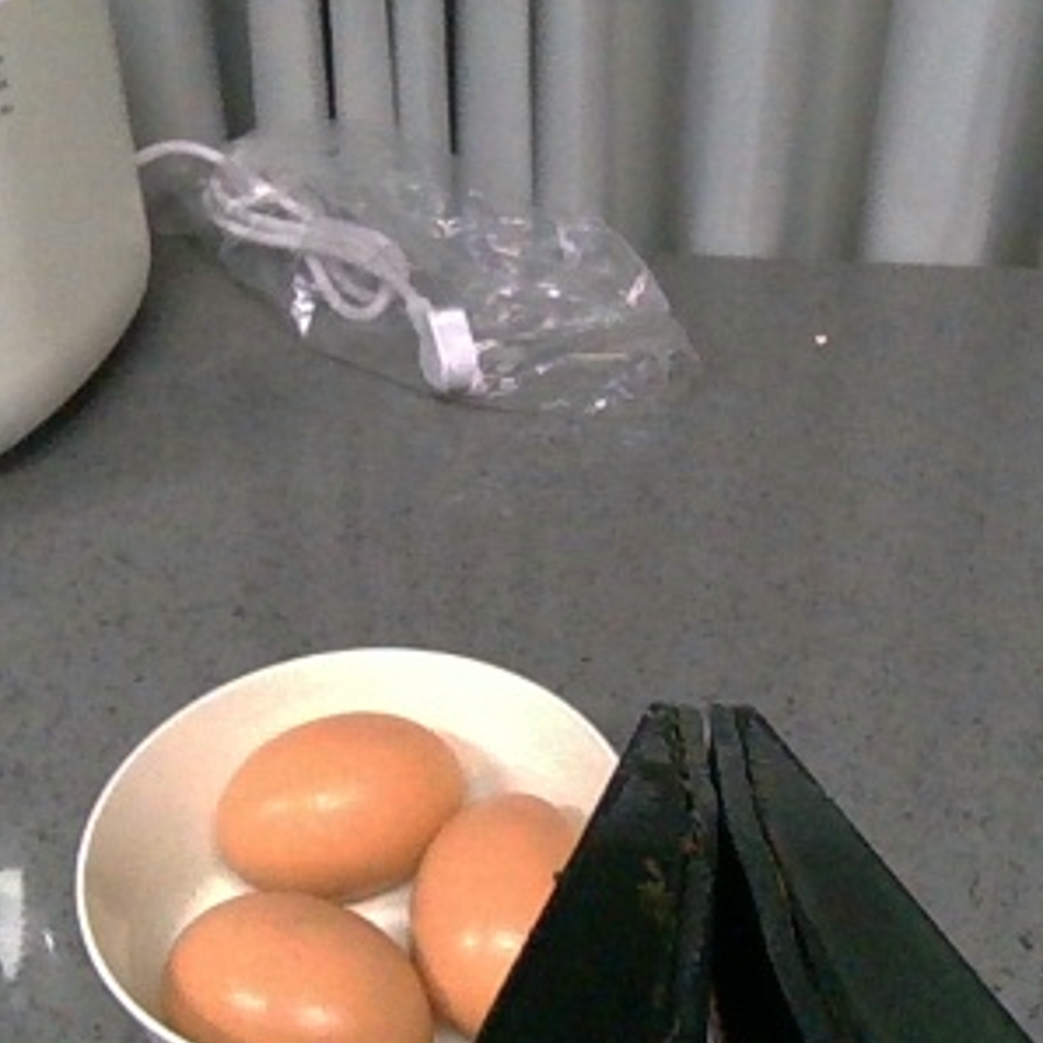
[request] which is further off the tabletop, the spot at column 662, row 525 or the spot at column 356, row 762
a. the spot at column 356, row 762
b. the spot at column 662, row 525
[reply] a
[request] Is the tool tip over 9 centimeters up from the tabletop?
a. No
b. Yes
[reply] b
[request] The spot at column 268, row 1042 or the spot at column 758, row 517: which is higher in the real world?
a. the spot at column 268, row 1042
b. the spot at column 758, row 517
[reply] a
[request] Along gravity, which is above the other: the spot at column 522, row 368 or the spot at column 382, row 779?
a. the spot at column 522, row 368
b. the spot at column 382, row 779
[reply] b
